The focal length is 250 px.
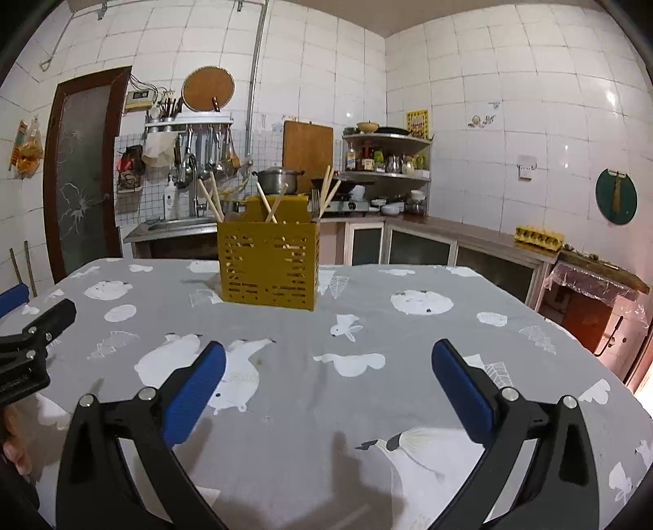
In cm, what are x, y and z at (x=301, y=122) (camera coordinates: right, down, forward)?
(-20.1, -112.8, 170.9)

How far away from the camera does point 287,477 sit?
0.128 meters

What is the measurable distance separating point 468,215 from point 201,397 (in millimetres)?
2005

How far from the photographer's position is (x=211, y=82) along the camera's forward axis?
1229mm

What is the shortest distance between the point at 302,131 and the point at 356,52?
1.112 metres

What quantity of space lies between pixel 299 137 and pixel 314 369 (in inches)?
72.79

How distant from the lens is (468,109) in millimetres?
1434

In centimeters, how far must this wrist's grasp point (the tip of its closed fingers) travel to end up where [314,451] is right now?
10.5

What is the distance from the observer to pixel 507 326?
0.316 m

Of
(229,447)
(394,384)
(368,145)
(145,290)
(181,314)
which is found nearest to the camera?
(229,447)

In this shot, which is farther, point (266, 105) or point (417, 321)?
point (266, 105)

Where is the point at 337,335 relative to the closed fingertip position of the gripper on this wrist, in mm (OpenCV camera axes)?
(12, 50, 184)

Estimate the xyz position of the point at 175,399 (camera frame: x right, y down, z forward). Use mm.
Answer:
(-49, 43, 63)

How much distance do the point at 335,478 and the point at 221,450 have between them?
8.7cm

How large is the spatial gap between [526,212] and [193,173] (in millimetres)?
2168

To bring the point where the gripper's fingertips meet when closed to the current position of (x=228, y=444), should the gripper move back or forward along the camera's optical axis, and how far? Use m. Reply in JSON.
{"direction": "forward", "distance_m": 0.019}

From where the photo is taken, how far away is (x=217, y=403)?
0.187 metres

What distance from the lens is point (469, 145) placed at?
152.9cm

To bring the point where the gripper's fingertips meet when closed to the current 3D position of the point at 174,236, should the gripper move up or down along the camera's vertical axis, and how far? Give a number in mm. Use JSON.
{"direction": "up", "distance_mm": 177}

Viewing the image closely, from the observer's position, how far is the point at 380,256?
1.720 meters

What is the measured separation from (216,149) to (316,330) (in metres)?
1.558

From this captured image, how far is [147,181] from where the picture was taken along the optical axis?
4.089 ft

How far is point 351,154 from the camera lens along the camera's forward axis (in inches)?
77.57

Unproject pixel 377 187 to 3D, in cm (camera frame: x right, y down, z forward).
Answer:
(47.1, -75.2, 224.9)

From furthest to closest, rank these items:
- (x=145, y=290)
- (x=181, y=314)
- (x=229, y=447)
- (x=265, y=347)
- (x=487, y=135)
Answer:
(x=487, y=135) → (x=145, y=290) → (x=181, y=314) → (x=265, y=347) → (x=229, y=447)

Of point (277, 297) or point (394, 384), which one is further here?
point (277, 297)

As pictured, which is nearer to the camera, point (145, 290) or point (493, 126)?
point (145, 290)
